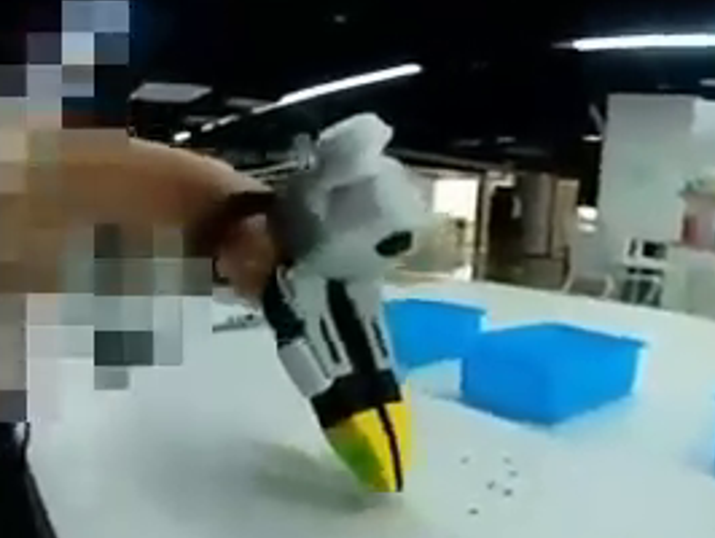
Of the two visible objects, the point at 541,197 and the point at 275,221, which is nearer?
the point at 275,221

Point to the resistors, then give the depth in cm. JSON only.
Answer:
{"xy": [506, 493], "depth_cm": 31.9}

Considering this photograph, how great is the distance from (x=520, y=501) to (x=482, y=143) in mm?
4584

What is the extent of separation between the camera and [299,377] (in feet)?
0.977

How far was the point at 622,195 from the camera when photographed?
13.939ft

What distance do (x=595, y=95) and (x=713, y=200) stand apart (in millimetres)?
1328

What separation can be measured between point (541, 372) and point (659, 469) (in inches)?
5.19

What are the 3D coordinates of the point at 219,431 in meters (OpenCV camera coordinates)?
(-0.117, 0.123, 0.438)

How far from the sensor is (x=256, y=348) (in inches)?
28.28

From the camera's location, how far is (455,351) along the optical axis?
65.3 cm

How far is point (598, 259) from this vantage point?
374.4 centimetres

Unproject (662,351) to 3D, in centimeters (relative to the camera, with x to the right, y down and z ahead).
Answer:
(42.5, 10.8, 70.4)

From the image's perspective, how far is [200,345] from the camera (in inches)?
28.96

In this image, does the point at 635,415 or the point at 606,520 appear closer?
the point at 606,520

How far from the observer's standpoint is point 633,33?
3604 mm

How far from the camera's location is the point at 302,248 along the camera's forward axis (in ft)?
1.004

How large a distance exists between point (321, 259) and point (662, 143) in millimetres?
4547

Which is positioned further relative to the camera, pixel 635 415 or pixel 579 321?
pixel 579 321
